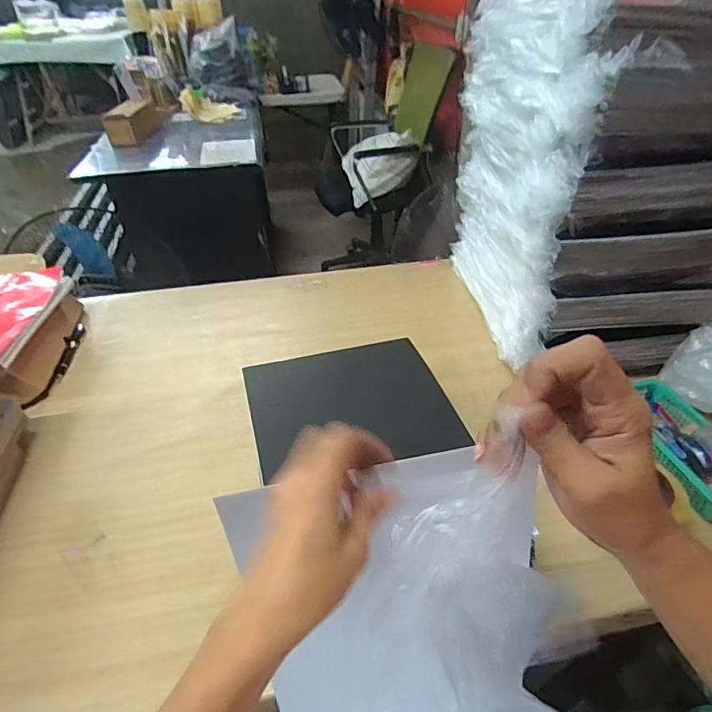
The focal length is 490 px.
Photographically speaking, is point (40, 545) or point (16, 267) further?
point (16, 267)

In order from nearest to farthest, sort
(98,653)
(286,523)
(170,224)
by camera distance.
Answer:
(286,523) < (98,653) < (170,224)

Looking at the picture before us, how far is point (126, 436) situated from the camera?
2.412 feet

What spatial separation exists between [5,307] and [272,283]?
48.5 centimetres

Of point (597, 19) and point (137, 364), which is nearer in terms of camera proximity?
point (597, 19)

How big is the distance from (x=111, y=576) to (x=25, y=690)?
0.418 ft

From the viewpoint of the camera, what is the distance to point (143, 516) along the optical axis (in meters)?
0.620

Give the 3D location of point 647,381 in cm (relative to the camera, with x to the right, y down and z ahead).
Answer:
(45.3, 4.2, 72.7)

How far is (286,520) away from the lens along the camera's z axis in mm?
258

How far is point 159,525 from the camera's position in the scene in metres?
0.606

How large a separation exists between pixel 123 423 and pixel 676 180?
2.714 ft

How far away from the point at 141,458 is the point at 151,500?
0.265 ft

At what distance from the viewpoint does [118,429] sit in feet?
2.456

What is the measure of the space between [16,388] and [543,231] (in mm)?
804

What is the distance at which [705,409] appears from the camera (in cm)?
67.3

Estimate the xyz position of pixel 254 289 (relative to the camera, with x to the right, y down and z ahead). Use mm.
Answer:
(-218, -136, 1114)

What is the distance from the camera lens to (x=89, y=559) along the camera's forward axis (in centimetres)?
57.4

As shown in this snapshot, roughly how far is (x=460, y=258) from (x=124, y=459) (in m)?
0.749

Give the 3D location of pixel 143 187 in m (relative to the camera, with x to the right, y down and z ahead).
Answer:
(-0.994, -0.768, 2.516)

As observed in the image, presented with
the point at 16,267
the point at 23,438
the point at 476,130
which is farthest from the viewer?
the point at 16,267

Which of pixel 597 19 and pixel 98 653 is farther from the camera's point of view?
pixel 597 19

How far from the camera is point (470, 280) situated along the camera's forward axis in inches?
39.91

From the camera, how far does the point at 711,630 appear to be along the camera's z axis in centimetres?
23.8
